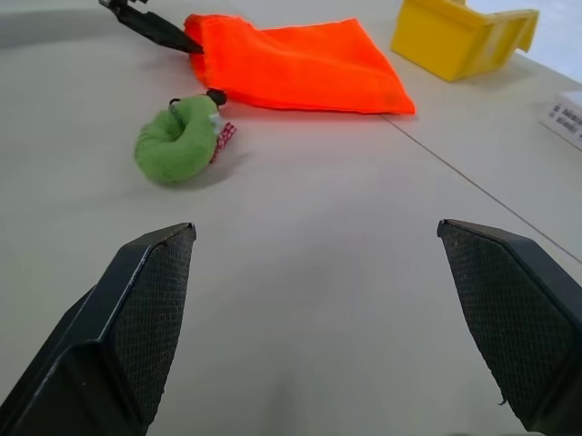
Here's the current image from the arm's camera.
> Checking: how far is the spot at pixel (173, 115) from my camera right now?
It's roughly 9.7 inches from the lens.
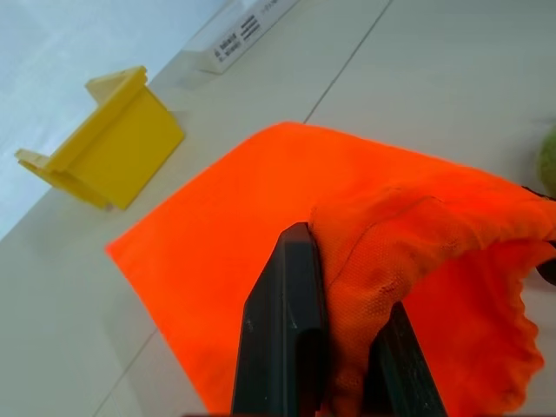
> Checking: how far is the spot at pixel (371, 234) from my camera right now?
It's roughly 2.6 inches from the lens.
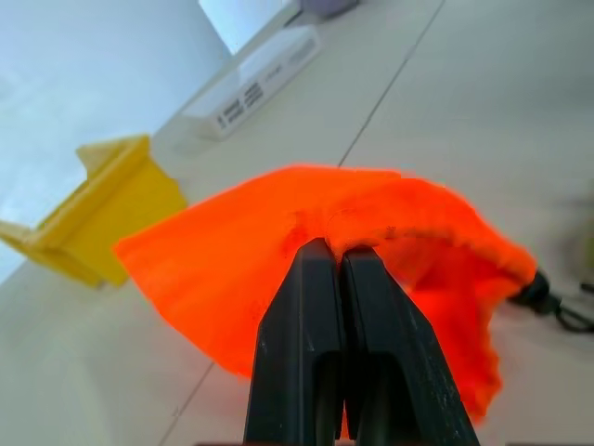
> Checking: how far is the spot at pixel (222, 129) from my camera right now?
It's roughly 16.8 inches from the lens.
